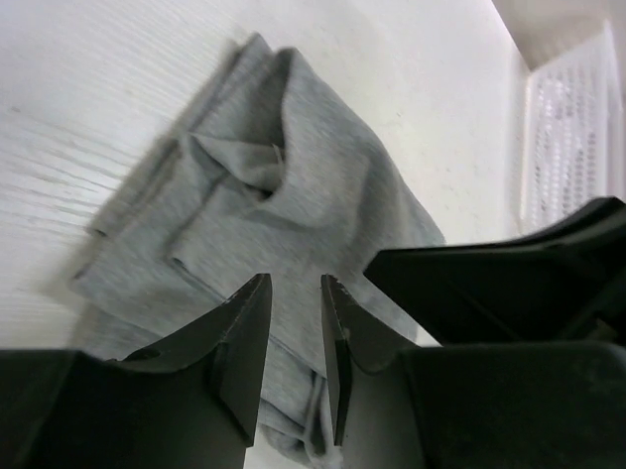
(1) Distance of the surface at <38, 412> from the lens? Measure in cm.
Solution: 3 cm.
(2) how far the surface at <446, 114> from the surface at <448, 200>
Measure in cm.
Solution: 9 cm.
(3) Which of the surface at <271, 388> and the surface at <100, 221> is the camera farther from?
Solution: The surface at <271, 388>.
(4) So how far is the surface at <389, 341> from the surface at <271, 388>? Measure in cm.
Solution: 14 cm.
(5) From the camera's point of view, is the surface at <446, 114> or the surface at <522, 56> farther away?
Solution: The surface at <522, 56>.
